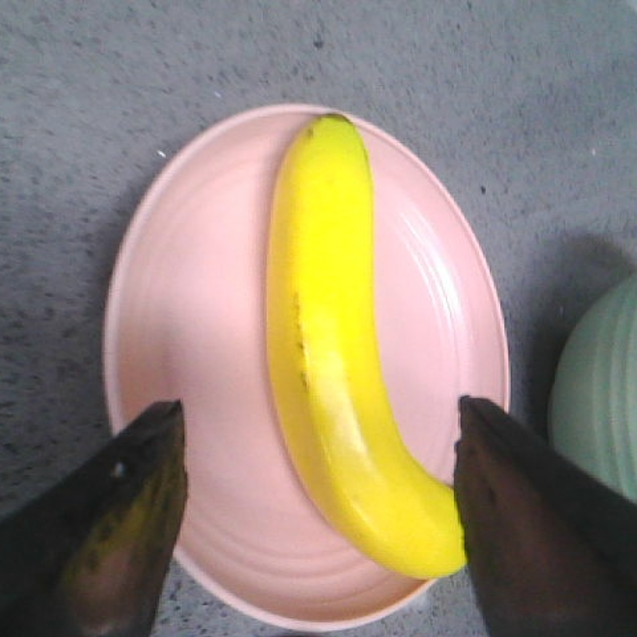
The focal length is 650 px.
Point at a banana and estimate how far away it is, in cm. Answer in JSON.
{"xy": [364, 481], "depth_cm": 23.0}
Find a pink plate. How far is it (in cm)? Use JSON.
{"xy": [183, 312], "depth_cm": 22.9}
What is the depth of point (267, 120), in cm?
24.7
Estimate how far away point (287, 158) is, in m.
0.25
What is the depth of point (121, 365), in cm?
19.7
